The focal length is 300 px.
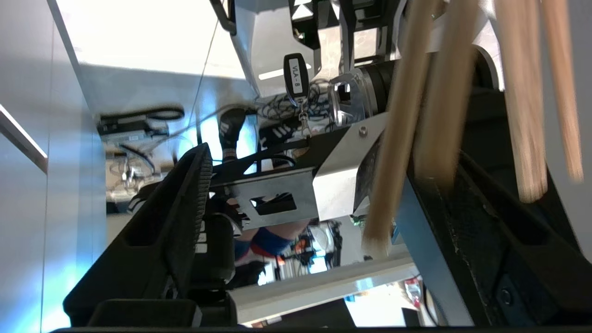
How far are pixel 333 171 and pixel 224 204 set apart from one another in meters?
0.140

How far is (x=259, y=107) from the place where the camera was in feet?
4.254

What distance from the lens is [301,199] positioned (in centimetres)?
37.6

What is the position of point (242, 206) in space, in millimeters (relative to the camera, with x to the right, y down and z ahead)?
(-68, 44, 378)

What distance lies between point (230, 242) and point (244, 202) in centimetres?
5.0

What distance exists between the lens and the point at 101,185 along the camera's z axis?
1.241 meters

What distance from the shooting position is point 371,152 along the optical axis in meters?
0.321

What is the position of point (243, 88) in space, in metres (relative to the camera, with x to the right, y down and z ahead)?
(-0.209, -0.330, 1.176)

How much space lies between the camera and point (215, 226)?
35.9 cm

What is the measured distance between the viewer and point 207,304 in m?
0.338

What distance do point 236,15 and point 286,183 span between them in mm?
360

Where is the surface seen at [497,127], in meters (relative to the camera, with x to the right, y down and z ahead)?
(0.205, -0.046, 0.302)

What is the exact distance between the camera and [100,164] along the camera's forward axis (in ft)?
4.186

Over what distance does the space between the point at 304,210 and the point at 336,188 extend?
76 mm

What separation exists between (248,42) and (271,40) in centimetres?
4.5

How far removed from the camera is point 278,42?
579 mm

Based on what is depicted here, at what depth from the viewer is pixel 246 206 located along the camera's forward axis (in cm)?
37.9
